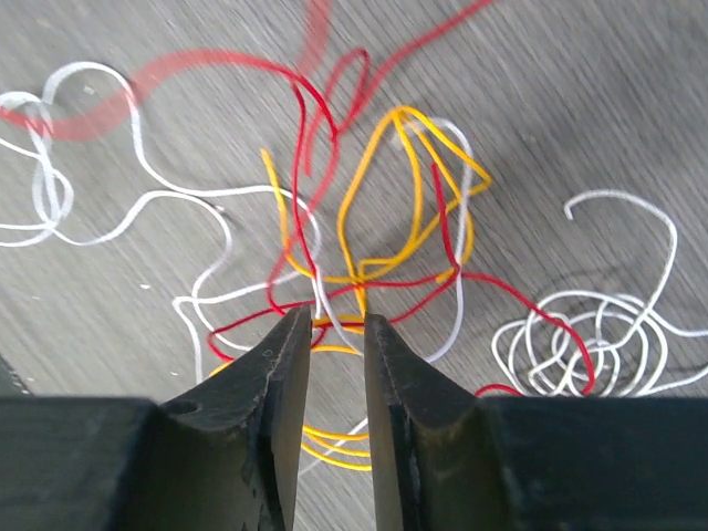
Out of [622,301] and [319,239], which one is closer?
[622,301]

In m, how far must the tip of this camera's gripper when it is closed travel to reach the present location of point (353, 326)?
0.065

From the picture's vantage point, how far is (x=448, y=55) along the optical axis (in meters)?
0.170

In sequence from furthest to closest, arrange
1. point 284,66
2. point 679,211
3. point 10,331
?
point 10,331, point 284,66, point 679,211

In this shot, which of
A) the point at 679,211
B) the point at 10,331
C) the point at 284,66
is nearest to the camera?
the point at 679,211

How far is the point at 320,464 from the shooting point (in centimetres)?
24.4

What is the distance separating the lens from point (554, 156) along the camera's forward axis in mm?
170

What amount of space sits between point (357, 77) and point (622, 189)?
0.103m

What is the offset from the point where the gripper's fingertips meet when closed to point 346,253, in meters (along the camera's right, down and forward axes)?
(0.003, -0.022, 0.054)

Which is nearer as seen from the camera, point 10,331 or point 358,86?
point 358,86

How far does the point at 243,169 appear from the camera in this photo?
20.5cm

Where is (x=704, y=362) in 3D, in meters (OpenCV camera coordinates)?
(0.129, 0.036, 0.178)

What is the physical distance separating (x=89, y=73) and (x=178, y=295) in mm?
109

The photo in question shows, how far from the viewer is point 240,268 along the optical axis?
0.221 metres

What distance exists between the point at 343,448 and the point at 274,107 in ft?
0.535

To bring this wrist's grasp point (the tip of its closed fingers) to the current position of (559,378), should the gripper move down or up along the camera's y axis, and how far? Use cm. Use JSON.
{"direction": "down", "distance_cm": 2.9}

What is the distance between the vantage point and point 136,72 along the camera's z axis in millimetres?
205

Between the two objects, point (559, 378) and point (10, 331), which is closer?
point (559, 378)

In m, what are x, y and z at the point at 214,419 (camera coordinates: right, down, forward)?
(-0.020, 0.022, 0.066)

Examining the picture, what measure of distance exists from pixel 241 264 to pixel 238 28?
9.9 cm

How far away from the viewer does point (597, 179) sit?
0.553ft

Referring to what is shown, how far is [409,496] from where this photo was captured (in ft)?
0.199

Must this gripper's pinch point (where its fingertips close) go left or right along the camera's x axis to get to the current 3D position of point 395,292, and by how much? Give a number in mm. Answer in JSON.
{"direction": "right", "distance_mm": 23}

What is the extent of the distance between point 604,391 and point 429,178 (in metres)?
0.109

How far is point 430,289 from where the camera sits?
0.198 metres

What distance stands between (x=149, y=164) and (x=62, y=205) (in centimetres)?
6.1

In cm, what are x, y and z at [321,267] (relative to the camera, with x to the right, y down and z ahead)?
(-1.4, 0.1, 20.9)
